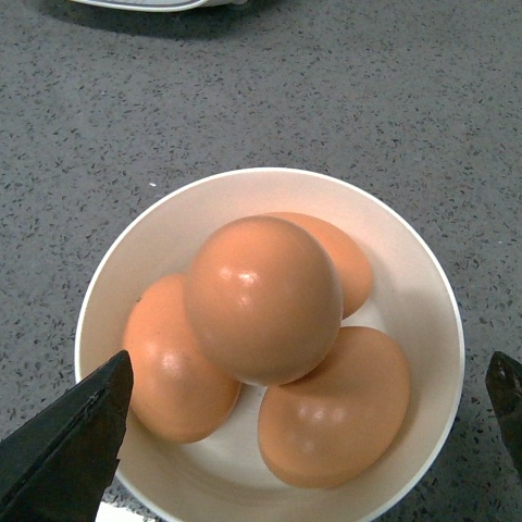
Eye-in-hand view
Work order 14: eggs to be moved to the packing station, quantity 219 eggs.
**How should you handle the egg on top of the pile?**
Grip it gently and lift it slowly, so its shell doesn't crack and the eggs below aren't knocked.

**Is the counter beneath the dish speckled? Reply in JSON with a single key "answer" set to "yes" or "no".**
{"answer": "yes"}

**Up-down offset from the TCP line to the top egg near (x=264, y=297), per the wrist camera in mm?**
up by 13

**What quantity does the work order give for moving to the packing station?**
219 eggs

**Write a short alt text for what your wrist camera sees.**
Brown eggs piled in a white bowl on a speckled grey countertop, with dark gripper fingers at the edges.

